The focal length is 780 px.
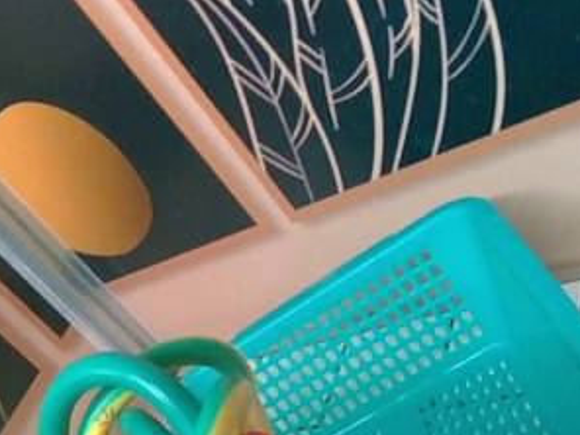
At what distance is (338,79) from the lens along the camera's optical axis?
1.885ft

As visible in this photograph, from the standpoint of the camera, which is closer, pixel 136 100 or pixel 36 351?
pixel 136 100

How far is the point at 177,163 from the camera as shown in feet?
2.194

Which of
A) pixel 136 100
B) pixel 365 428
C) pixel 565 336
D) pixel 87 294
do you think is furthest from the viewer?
pixel 87 294

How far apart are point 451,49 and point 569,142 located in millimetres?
102

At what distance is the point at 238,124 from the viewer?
623 millimetres

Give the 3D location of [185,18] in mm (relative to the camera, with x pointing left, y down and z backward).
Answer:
(77, -143, -576)

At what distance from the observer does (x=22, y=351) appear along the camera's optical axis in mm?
742

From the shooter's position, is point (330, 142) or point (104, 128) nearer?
point (330, 142)

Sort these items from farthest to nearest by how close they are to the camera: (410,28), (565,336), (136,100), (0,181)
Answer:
(0,181) → (136,100) → (410,28) → (565,336)

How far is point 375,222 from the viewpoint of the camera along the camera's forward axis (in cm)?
64.8

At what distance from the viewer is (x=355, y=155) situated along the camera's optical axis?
61.2cm

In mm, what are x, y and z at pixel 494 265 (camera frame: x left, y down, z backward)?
(-129, 32, -515)

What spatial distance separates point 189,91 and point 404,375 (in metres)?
0.272

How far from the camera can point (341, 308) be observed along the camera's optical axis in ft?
1.840

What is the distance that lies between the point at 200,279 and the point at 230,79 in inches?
9.09

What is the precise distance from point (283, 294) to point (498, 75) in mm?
293

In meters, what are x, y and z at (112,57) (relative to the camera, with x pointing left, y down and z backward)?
(0.140, -0.125, -0.616)

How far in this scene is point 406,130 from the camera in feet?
1.925

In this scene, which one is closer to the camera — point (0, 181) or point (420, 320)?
point (420, 320)

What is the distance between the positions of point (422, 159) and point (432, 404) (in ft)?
0.589

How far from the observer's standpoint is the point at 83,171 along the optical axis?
0.706 meters

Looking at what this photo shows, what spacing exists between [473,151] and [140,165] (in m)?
0.278
